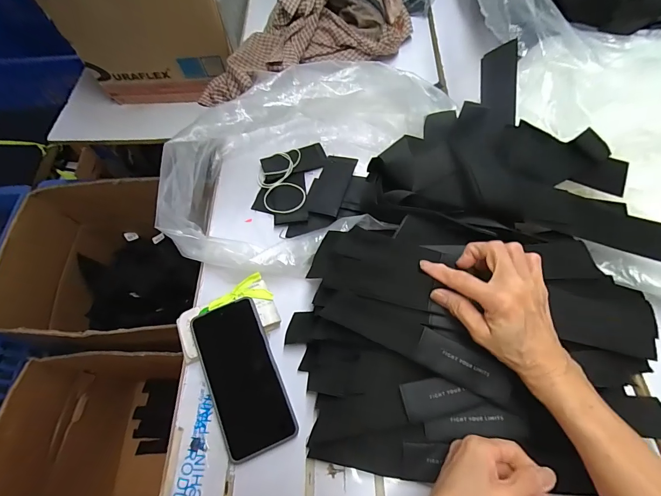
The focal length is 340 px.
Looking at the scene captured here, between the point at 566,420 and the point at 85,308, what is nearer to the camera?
the point at 566,420

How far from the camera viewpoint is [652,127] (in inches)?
14.66

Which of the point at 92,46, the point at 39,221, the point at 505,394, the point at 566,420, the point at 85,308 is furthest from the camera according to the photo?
the point at 85,308

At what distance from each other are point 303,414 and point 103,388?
80.6 cm

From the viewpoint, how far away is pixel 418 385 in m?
0.351

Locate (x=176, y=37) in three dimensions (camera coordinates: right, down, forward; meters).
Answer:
(-0.289, -0.394, 0.636)

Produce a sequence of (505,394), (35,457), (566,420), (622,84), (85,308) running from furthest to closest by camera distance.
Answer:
(85,308), (35,457), (622,84), (505,394), (566,420)

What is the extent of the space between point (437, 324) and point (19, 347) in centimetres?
106.9

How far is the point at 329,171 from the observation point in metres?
0.526

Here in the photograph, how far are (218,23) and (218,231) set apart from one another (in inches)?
15.27

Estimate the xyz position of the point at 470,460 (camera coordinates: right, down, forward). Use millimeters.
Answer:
(120, 181, 291)

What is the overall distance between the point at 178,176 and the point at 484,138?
0.386 meters

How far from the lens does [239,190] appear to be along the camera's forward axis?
1.742 ft

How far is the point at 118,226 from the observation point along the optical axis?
113.4 cm

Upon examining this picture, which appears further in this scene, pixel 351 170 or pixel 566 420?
pixel 351 170

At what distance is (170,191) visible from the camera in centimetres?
42.1

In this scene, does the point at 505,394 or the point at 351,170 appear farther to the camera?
the point at 351,170

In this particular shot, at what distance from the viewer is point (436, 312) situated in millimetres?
354

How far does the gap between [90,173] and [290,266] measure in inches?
44.61

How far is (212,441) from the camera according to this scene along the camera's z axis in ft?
1.242

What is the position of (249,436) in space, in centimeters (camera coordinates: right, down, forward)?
(-8.8, 20.5, 36.9)

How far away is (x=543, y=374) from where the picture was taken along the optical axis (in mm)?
294

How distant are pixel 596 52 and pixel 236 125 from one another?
0.433m
